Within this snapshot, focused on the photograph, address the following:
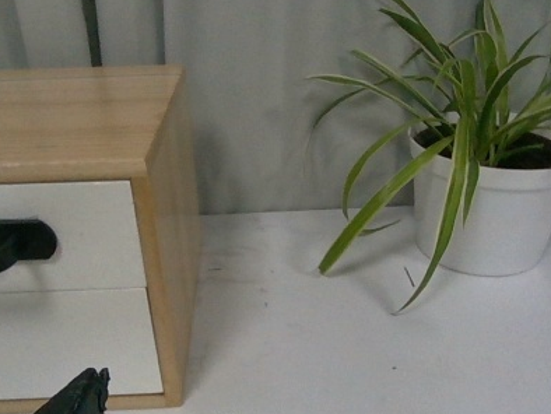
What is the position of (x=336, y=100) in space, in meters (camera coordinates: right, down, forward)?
(0.069, -0.122, 0.651)

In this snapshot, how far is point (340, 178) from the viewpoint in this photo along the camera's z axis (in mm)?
708

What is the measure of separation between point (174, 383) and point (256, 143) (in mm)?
340

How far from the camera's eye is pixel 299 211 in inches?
28.80

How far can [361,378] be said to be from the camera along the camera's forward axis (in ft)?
1.512

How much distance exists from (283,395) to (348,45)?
38.4 cm

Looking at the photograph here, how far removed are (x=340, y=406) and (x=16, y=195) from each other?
285mm

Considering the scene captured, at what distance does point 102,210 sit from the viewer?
34.6cm

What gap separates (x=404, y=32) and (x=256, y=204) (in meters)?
0.270

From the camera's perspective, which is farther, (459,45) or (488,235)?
(459,45)

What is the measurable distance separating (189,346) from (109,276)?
0.157 meters

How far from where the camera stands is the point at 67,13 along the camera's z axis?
571mm

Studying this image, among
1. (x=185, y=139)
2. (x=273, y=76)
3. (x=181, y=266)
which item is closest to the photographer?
(x=181, y=266)

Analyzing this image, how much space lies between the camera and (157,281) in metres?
0.372

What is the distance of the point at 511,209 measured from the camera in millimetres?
539

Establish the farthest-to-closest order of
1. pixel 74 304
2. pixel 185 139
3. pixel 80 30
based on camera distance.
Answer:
pixel 80 30
pixel 185 139
pixel 74 304

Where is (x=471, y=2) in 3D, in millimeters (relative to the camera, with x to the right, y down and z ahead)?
(214, -223, 626)

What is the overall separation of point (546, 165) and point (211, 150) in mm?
371

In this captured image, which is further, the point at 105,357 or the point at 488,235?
the point at 488,235

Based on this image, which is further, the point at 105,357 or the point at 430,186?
the point at 430,186

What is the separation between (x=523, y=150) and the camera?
1.936 feet

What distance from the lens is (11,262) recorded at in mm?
334

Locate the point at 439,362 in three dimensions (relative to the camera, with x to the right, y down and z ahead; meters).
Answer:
(0.143, 0.136, 0.477)
